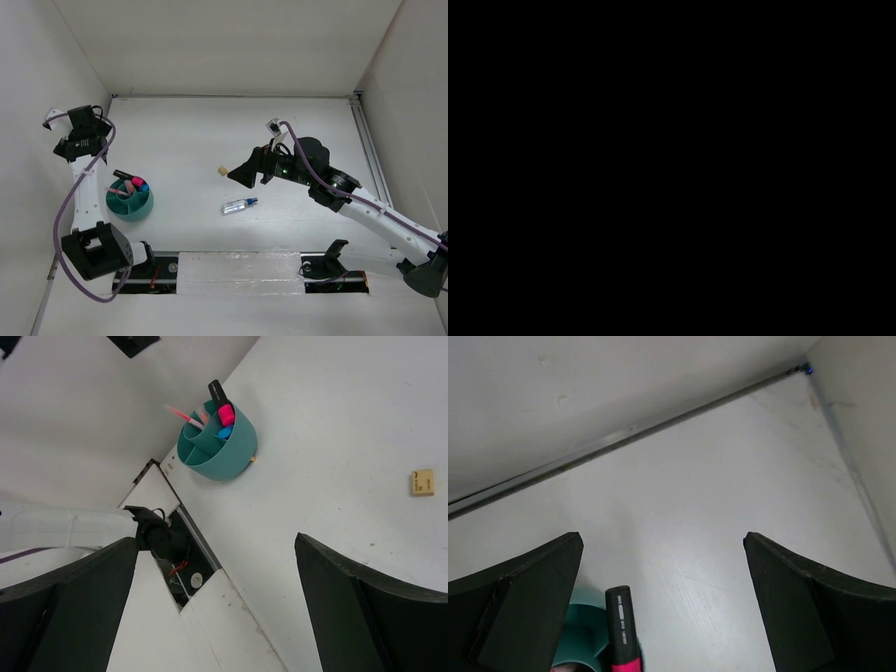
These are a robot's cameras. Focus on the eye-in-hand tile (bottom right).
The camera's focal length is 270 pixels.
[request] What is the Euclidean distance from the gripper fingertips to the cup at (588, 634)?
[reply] 20.9 cm.
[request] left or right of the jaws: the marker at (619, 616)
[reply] Left.
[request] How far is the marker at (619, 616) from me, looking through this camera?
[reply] 25.5 cm.
